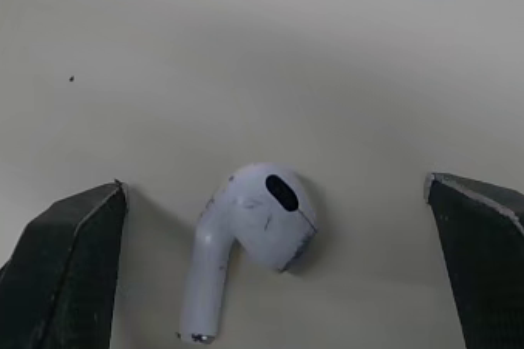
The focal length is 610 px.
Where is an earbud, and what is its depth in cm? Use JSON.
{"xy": [251, 229], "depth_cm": 10.2}
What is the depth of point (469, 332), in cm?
8.8
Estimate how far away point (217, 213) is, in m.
0.106
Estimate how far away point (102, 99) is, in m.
0.116
